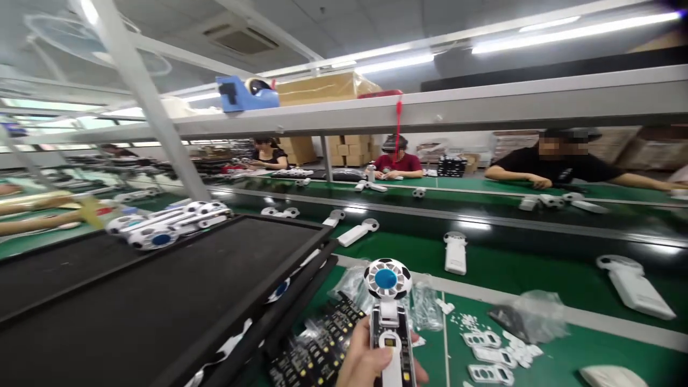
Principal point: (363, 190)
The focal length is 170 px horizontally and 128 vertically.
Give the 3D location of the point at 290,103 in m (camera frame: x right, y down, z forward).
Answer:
(-0.170, -0.271, 0.397)

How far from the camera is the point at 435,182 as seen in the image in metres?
1.260

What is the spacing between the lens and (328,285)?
0.407 meters

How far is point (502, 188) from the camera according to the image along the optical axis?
1.173 metres

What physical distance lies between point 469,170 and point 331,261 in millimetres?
4892

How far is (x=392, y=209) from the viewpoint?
816 millimetres

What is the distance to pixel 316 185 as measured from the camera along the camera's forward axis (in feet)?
4.850

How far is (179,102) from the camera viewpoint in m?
0.501

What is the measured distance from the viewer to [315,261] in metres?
0.380

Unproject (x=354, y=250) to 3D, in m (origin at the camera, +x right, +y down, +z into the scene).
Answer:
(-0.029, 0.249, 0.530)

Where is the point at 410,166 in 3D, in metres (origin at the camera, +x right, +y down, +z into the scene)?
(0.412, -0.286, 1.500)

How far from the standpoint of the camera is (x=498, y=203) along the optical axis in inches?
42.30

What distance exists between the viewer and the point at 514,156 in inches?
49.85
